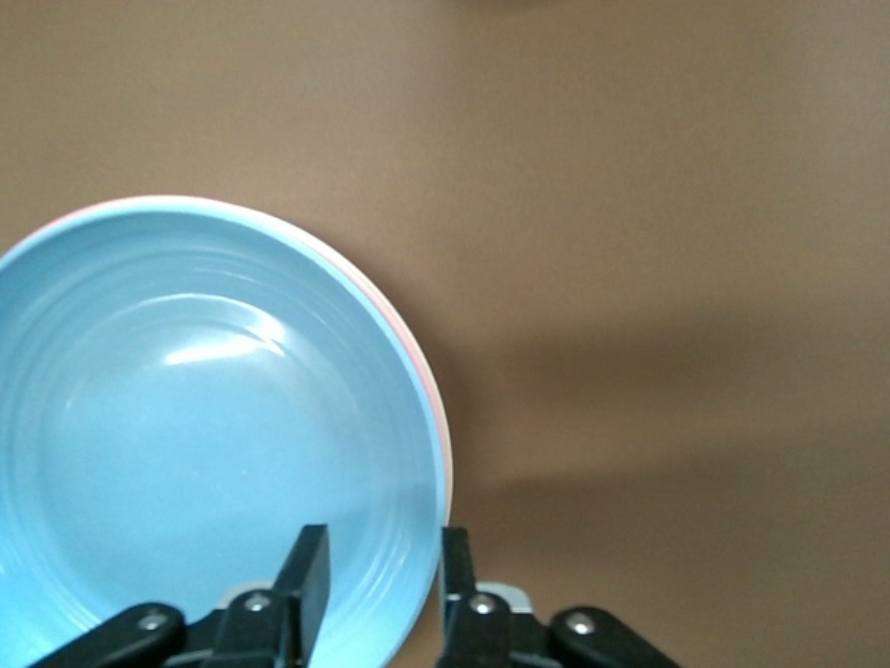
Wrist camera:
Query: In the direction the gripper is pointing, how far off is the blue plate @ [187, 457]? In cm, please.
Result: 7.2 cm.
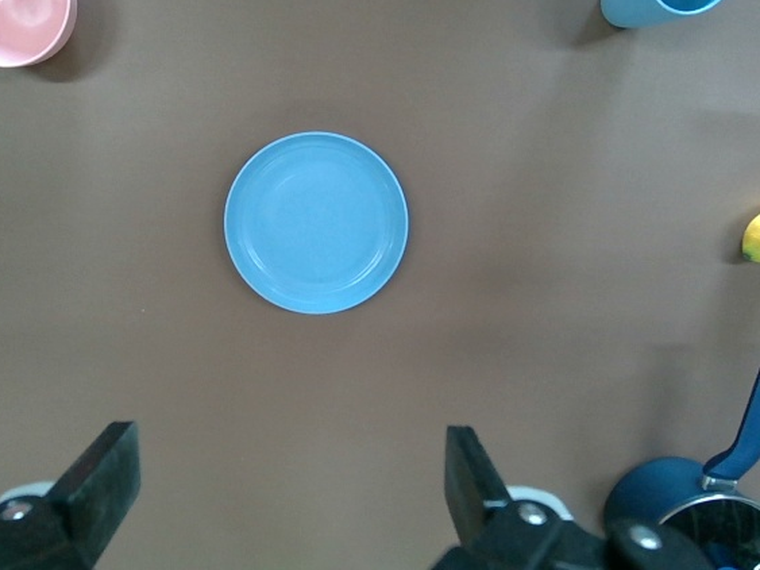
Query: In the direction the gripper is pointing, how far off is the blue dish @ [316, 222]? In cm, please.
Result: 42.9 cm.
